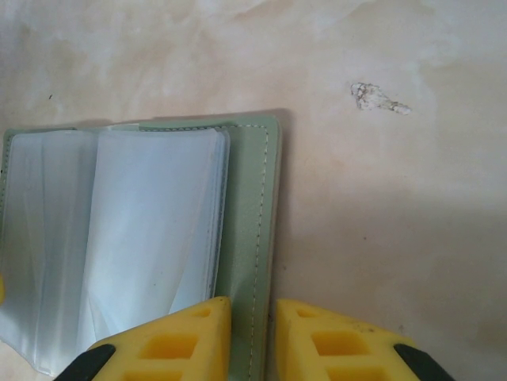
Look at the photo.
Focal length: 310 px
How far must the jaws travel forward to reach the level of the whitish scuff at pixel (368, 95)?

1.9 cm.

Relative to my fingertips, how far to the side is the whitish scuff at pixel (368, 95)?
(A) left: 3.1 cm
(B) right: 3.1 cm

B

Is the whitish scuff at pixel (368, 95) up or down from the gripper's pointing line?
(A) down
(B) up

B

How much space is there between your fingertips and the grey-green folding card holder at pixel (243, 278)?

1.1 cm.

